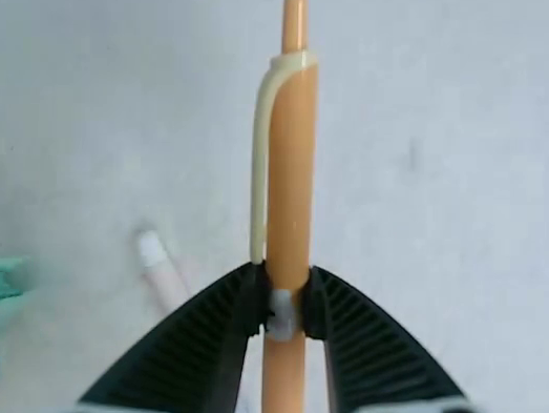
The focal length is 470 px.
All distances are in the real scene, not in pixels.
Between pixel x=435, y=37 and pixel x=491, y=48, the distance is 3.3 cm.
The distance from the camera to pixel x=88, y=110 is 22.5 cm.
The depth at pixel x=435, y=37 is 24.5 cm.
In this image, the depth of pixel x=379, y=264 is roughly 24.2 cm.
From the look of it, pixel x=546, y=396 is 25.3 cm from the camera.
